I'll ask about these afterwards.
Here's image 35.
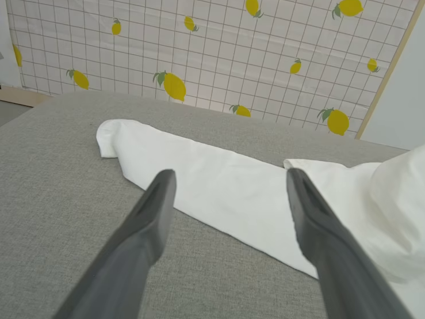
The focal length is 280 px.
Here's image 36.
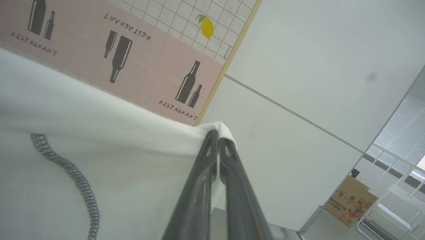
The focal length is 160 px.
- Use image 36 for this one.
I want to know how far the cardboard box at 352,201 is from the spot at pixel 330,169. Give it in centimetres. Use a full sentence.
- Going straight from the cardboard box at 352,201 to the spot at pixel 330,169 covers 115.9 cm.
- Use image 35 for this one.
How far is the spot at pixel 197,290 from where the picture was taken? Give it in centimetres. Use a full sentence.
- In camera coordinates, the spot at pixel 197,290 has a depth of 20.4 cm.
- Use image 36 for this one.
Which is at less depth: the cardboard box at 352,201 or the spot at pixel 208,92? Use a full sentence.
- Looking at the cardboard box at 352,201 and the spot at pixel 208,92, the camera sits closer to the spot at pixel 208,92.
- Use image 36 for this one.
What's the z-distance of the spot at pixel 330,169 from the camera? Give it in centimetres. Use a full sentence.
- Seen from the camera, the spot at pixel 330,169 lies at a depth of 107.1 cm.
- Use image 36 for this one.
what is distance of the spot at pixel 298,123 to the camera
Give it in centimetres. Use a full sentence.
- Along the camera's viewing axis, the spot at pixel 298,123 is 93.6 cm out.
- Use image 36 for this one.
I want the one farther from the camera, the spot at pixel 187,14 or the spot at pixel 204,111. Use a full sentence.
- Between the spot at pixel 187,14 and the spot at pixel 204,111, the more distant from the lens is the spot at pixel 204,111.
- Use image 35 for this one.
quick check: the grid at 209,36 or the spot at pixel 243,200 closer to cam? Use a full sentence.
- Out of the grid at 209,36 and the spot at pixel 243,200, closest to the camera is the spot at pixel 243,200.
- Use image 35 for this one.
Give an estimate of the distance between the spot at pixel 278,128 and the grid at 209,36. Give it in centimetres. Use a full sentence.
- The actual distance between the spot at pixel 278,128 and the grid at 209,36 is close to 55.8 cm.
